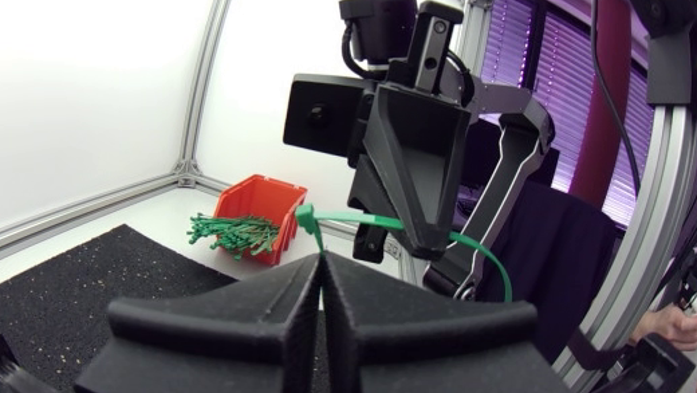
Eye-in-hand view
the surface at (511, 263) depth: 88.3 centimetres.
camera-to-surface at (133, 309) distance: 3.7 centimetres.
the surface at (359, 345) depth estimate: 3.8 centimetres.
